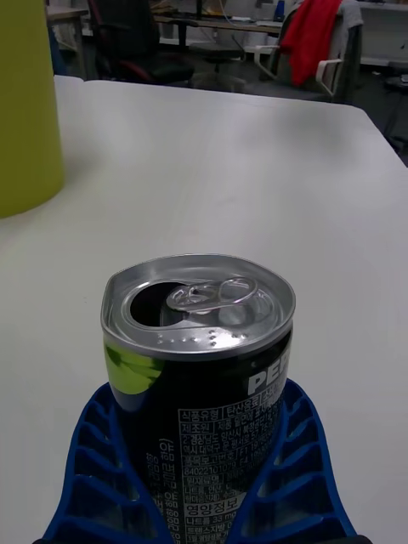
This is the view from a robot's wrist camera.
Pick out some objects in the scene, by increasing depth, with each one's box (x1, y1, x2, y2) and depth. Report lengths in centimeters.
- yellow-green cylinder: [0, 0, 64, 218]; 32.2 cm
- office chair: [88, 0, 194, 84]; 220.7 cm
- office chair: [254, 9, 362, 104]; 235.1 cm
- red jacket: [280, 0, 342, 86]; 236.2 cm

